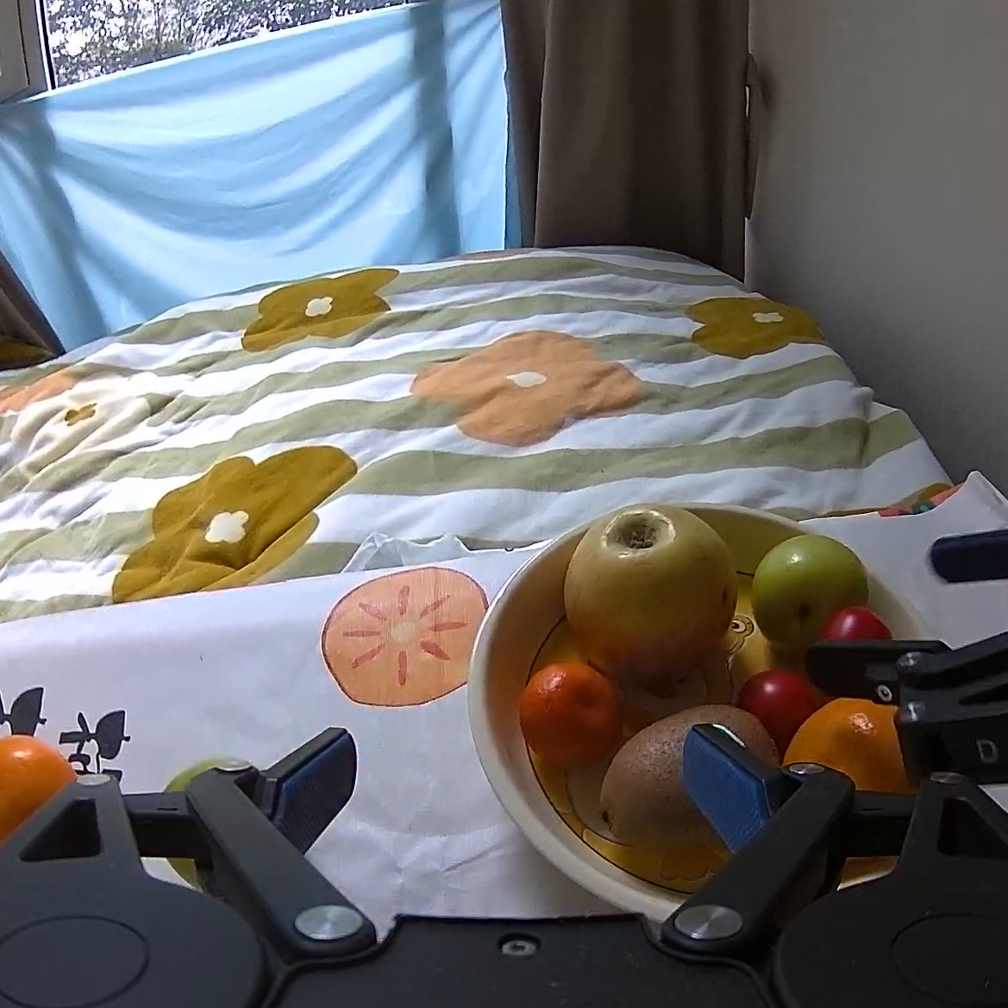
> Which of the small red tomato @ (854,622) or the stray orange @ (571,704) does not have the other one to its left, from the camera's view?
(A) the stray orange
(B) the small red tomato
(A)
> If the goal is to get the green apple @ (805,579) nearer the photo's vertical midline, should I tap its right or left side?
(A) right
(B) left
(A)
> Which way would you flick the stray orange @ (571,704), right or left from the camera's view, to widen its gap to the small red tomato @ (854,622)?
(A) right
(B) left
(B)
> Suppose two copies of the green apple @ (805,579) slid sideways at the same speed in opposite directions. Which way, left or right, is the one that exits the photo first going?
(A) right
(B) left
(A)
